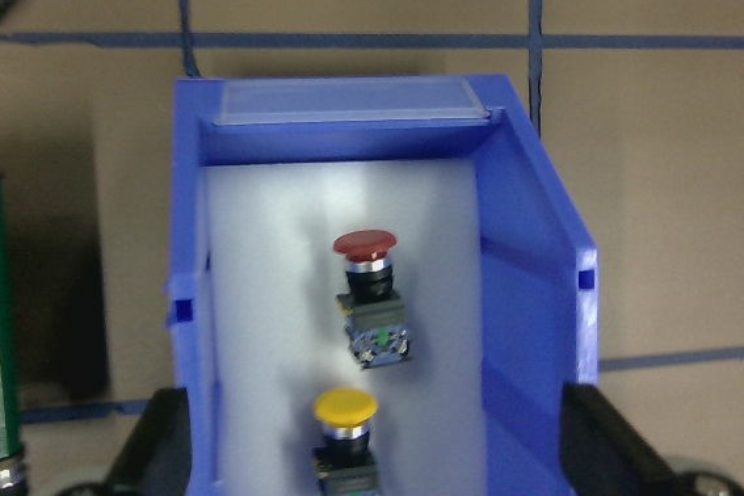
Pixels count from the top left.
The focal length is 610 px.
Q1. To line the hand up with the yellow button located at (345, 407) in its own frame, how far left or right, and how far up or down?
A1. 0.1 cm left, then 10.0 cm down.

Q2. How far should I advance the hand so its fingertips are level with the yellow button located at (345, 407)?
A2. Around 19.6 cm.

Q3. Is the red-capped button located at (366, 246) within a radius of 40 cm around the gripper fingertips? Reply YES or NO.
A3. YES.

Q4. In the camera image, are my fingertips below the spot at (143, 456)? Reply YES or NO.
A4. NO.

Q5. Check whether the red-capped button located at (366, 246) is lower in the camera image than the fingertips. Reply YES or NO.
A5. NO.

